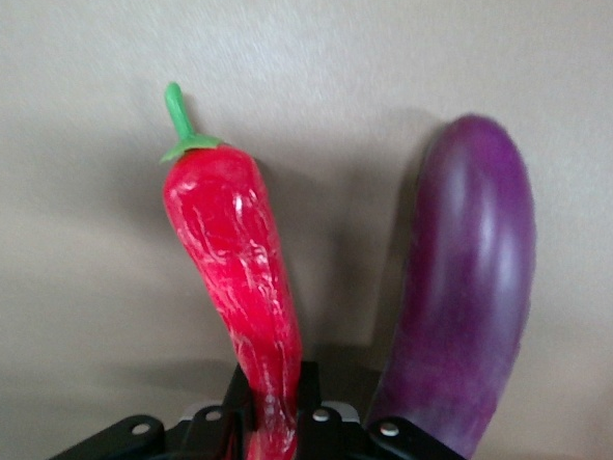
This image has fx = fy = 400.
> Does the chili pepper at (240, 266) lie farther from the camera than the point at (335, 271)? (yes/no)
No
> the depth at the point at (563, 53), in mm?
133 mm
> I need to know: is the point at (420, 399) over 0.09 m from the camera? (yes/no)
Yes
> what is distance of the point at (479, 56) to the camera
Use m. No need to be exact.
0.13 m
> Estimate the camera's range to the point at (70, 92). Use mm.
122 mm
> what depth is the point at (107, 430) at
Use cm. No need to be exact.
11 cm
